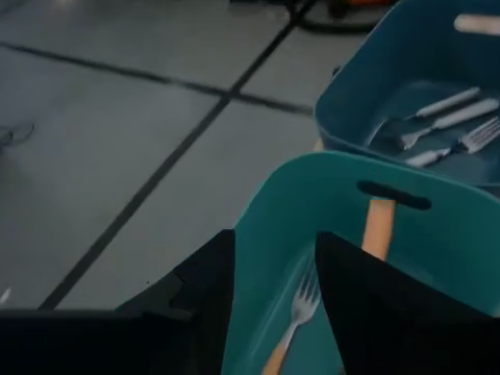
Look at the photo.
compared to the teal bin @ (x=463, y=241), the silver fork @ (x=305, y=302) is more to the left in this shot.
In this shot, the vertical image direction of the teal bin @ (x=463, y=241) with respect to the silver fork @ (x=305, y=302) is up.
